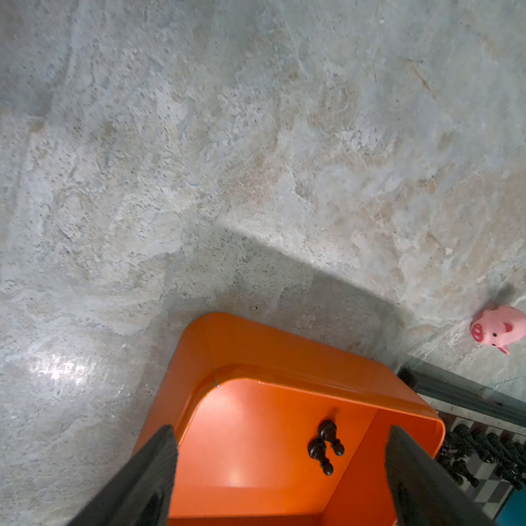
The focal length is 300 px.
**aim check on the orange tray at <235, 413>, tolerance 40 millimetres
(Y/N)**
N

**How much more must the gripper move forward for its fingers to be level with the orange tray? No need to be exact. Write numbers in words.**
Eighty-one millimetres

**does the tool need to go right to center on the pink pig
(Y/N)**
Y

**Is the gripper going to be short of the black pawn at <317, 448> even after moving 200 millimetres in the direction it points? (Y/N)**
N

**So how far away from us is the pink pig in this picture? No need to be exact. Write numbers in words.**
Two hundred fifty-nine millimetres

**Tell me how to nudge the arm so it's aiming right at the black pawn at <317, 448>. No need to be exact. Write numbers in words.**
Right: thirty-one millimetres, down: one hundred thirty-six millimetres

